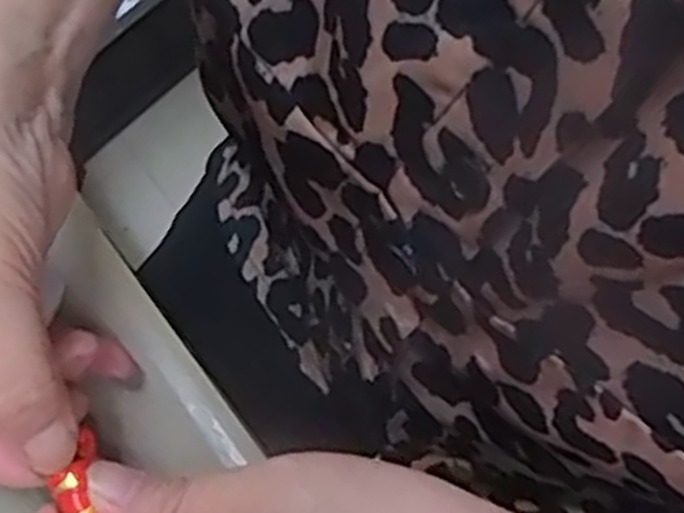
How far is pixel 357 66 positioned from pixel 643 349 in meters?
0.086

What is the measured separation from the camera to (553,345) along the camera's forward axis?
219 millimetres

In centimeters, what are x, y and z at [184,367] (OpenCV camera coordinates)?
(-5.0, 3.5, 29.2)

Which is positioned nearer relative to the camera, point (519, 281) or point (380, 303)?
point (519, 281)

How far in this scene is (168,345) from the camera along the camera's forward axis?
29.5cm

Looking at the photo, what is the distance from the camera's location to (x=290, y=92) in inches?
9.21

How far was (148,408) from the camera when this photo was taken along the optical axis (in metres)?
0.286

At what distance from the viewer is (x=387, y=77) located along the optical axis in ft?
0.677

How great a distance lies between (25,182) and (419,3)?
0.113 metres

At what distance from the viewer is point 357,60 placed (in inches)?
8.21

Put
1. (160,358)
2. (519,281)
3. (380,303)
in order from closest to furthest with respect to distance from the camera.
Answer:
(519,281), (380,303), (160,358)

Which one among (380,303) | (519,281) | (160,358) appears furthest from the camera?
(160,358)

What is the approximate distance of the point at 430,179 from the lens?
0.215 meters

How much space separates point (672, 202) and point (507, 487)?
0.251m

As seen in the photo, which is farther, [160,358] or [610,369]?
[160,358]

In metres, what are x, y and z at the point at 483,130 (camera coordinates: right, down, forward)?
(0.029, -0.027, 0.200)

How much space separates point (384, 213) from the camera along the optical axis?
232 millimetres

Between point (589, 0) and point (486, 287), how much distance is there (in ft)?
0.230

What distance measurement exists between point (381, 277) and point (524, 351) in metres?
0.044

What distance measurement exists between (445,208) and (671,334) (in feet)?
0.175

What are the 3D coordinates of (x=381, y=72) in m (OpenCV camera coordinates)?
(0.008, -0.040, 0.206)

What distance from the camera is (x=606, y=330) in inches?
8.27
